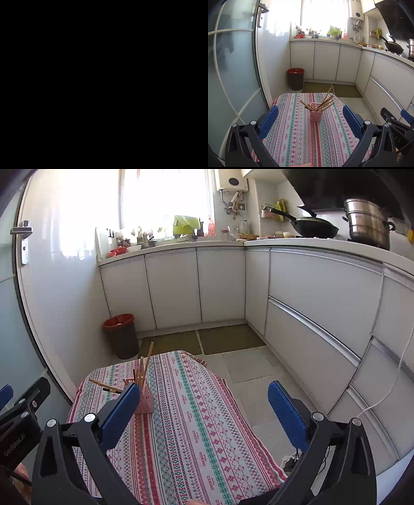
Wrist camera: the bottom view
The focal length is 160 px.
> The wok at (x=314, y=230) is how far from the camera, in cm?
Around 56.4 cm
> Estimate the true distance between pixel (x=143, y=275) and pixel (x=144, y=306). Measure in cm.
Around 26.8 cm
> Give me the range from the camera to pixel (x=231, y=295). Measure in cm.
Around 132.4 cm
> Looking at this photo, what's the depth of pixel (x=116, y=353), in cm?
Around 115.2 cm
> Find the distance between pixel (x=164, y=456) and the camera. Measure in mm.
Around 323 mm
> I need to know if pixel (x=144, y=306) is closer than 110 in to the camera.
Yes
